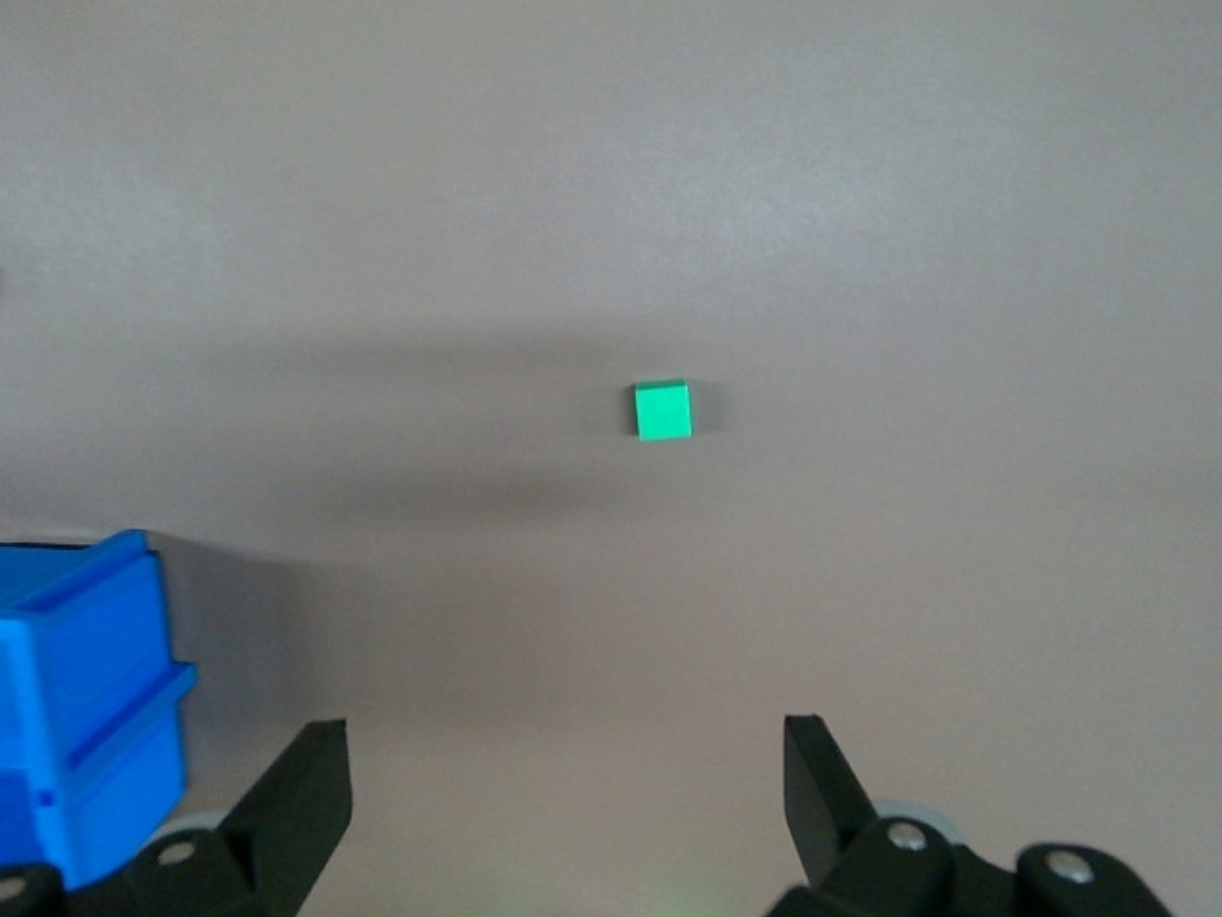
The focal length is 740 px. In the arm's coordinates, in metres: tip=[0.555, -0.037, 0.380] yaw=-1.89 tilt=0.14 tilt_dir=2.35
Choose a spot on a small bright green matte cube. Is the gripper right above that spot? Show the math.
Small bright green matte cube: pixel (663, 402)
Going straight down, the gripper lands at: (629, 416)
Gap right in the picture ≈ 0.025 m
Gap up in the picture ≈ 0.014 m
Picture right, in the arm's axes = (cos(yaw), sin(yaw)) = (cos(-1.89), sin(-1.89)) = (-0.314, -0.949)
Picture up, in the arm's axes = (-sin(yaw), cos(yaw)) = (0.949, -0.314)
Move = gap right * picture right + gap up * picture up = 0.025 * (-0.314, -0.949) + 0.014 * (0.949, -0.314) = (0.005, -0.028) m
Goal = tip + move = (0.555, -0.037) + (0.005, -0.028) = (0.560, -0.065) m
Length of the move = sqrt(0.005^2 + (-0.028)^2) = 0.028 m
Lined up (within 0.02 m)? 0.028 >= 0.02, so no
